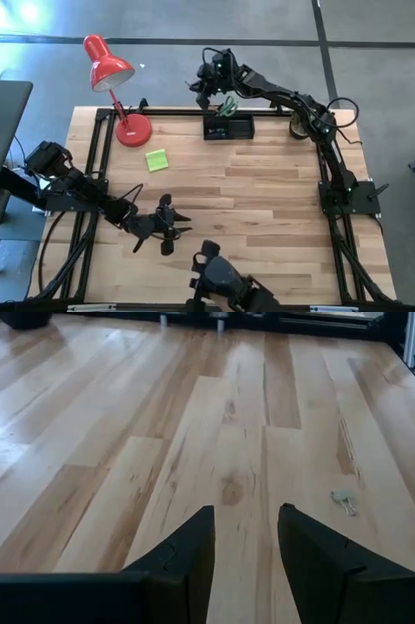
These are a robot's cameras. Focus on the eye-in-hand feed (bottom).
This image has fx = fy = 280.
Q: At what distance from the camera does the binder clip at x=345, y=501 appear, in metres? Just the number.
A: 0.228
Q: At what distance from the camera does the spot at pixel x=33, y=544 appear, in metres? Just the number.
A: 0.203
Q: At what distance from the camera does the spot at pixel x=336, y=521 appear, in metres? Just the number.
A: 0.214
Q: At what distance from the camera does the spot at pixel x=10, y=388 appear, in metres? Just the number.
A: 0.357
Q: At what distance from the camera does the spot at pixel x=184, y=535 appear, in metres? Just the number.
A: 0.077
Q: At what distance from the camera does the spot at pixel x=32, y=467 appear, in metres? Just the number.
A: 0.258
